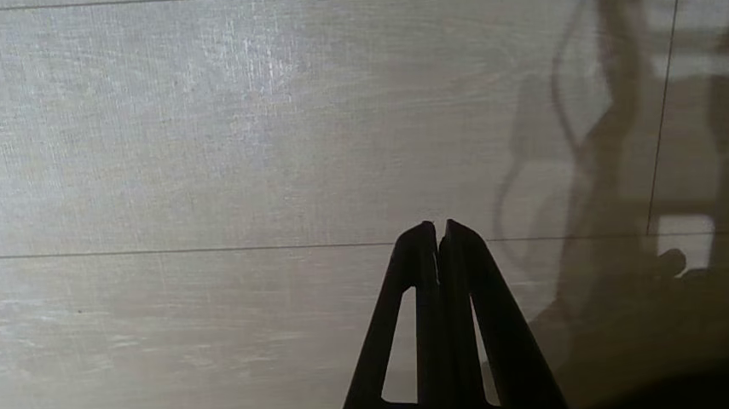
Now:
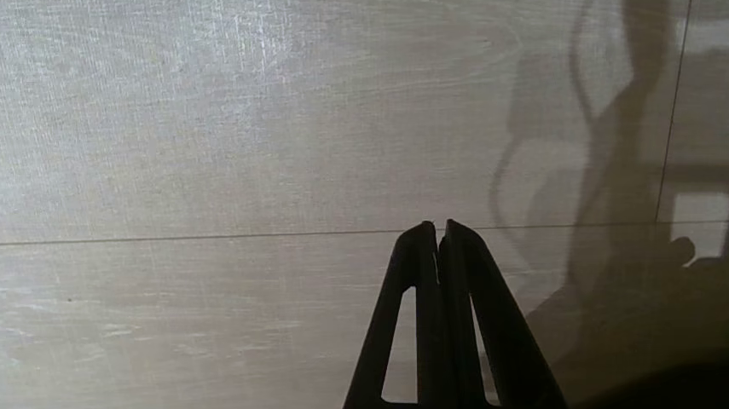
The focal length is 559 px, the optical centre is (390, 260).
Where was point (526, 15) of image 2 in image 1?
[519, 38]
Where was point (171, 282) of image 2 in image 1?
[179, 293]
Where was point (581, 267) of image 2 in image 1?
[576, 278]
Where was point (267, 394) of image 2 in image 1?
[270, 405]
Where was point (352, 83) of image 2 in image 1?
[355, 102]
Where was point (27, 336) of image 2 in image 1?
[37, 347]
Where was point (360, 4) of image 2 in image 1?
[362, 28]
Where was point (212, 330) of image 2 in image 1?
[218, 341]
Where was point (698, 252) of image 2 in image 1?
[689, 263]
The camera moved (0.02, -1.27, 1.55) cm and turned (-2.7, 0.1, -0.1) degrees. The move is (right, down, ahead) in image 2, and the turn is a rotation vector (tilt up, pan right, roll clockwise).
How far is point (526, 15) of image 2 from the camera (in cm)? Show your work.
Same point in image 1: (519, 38)
Lens distortion: small
With the camera's turn undone = (519, 38) rotated by (2.7, -0.1, 0.1) degrees = (521, 7)
Shift in y = 7 - 15 = -8 px, too small to triangulate
Depth ≈ 38.3 cm
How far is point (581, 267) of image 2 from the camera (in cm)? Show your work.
Same point in image 1: (576, 278)
Lens distortion: small
With the camera's turn undone = (576, 278) rotated by (2.7, -0.1, 0.1) degrees = (575, 252)
Shift in y = 252 - 267 = -15 px
Pixels from centre = 252 - 260 = -8 px
Depth = (focal length × move down - pixels from centre × move ahead) / shift = (559 × (-1.27) - (-8) × 1.55) / (-15) = (-709.93 - (-12.4)) / (-15) = -697.53 / (-15) = 46.5 cm
